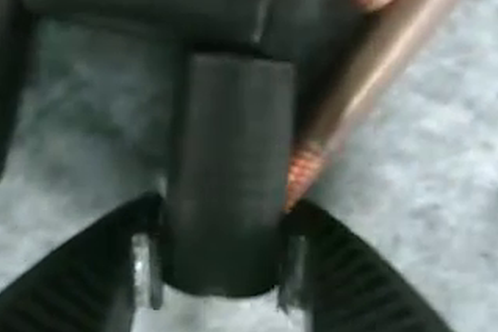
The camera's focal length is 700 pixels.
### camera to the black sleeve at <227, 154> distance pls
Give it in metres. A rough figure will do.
~0.10 m

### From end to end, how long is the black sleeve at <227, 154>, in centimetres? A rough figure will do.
~3 cm

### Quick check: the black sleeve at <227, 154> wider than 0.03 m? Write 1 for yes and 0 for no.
0

